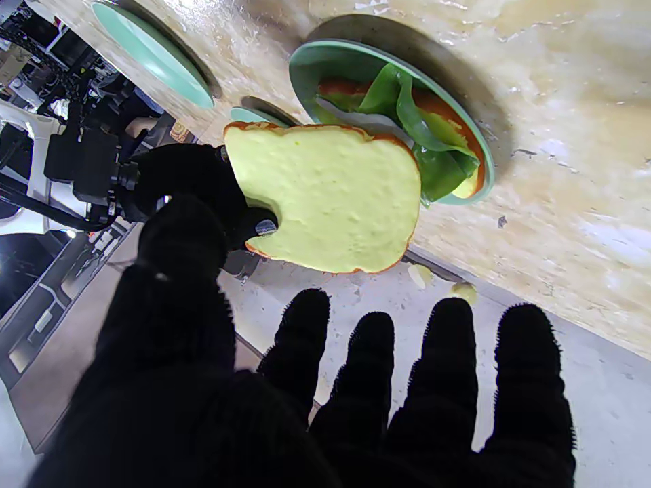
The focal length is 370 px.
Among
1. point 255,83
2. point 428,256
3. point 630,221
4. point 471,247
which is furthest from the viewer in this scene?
point 428,256

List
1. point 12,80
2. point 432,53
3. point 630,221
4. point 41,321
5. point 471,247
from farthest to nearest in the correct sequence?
1. point 12,80
2. point 41,321
3. point 471,247
4. point 630,221
5. point 432,53

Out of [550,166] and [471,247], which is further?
[471,247]

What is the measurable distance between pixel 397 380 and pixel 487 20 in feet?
1.799

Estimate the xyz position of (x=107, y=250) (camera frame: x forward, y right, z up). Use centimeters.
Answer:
(91.9, -54.5, -1.6)

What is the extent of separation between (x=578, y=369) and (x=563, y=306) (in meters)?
0.124

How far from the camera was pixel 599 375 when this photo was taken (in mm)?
492

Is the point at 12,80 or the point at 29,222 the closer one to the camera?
the point at 29,222

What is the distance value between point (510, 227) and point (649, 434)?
352 millimetres

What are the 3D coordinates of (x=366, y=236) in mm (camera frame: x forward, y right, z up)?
(245, 27, 5)

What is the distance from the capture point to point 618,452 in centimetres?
45.4

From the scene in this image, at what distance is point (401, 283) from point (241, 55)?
44.9cm

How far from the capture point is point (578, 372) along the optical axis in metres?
0.505

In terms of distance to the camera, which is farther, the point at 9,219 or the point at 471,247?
the point at 471,247

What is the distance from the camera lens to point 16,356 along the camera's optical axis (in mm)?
881

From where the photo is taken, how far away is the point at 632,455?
0.447m

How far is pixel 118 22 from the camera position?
45.5cm

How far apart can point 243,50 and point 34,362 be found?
916 millimetres

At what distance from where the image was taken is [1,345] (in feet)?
2.971

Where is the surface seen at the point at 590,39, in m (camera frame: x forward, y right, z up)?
(0.155, 0.111, 0.085)

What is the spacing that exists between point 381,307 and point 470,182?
42.8 centimetres

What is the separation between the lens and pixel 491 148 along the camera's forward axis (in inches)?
10.21

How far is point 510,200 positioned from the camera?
30.6 cm
